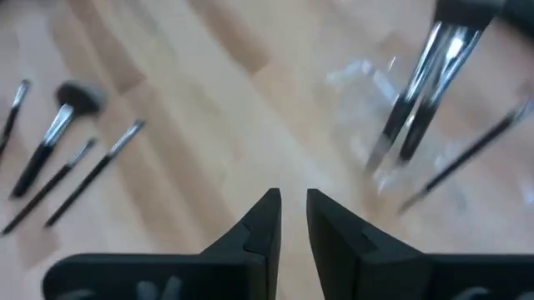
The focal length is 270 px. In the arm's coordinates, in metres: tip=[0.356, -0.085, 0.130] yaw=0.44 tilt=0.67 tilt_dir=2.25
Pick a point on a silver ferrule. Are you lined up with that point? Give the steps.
Silver ferrule: pixel (65, 113)
Spot straight below the gripper: (308, 216)
Error right in the image ≈ -0.285 m
Error up in the image ≈ 0.122 m
Image right, in the arm's axes = (cos(yaw), sin(yaw)) = (cos(0.44), sin(0.44)) = (0.905, 0.426)
Image up, in the arm's axes = (-sin(yaw), cos(yaw)) = (-0.426, 0.905)
Move = error right * image right + error up * image up = -0.285 * (0.905, 0.426) + 0.122 * (-0.426, 0.905) = (-0.310, -0.011) m
Target = tip + move = (0.356, -0.085) + (-0.310, -0.011) = (0.046, -0.096) m
Distance to move = sqrt((-0.310)^2 + (-0.011)^2) = 0.310 m
Lined up (within 0.02 m)? 0.310 >= 0.02, so no
